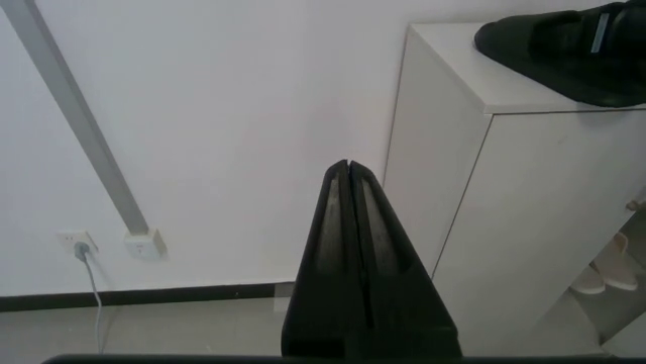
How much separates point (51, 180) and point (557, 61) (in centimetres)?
66.8

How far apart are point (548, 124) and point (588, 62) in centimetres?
8.2

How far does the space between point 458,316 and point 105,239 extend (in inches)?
23.97

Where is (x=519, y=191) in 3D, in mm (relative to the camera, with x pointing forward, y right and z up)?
(293, 178, -5)

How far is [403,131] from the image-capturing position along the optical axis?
0.439 metres

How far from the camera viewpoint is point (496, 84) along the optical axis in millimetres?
266

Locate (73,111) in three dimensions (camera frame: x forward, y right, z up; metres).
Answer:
(0.432, -0.325, 0.097)

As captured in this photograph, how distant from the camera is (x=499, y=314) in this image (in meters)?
0.453

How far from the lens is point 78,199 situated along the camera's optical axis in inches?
21.25

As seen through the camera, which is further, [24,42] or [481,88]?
[24,42]

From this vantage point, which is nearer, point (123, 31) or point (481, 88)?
point (481, 88)

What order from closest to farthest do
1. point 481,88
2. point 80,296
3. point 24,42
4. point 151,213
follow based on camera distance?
point 481,88 < point 24,42 < point 151,213 < point 80,296

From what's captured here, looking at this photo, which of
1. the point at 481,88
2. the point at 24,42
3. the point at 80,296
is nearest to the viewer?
the point at 481,88

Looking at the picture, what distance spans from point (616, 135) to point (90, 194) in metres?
0.671

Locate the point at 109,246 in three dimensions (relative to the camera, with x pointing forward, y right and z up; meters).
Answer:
(0.615, -0.395, -0.113)

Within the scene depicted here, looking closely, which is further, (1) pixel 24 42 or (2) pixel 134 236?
(2) pixel 134 236

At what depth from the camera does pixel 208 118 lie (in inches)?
18.28

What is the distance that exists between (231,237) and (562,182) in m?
0.514

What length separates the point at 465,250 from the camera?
343mm

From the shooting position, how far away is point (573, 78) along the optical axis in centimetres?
24.9

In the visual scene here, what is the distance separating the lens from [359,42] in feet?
1.363

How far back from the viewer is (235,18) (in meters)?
0.388

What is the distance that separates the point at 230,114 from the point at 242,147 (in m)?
0.055
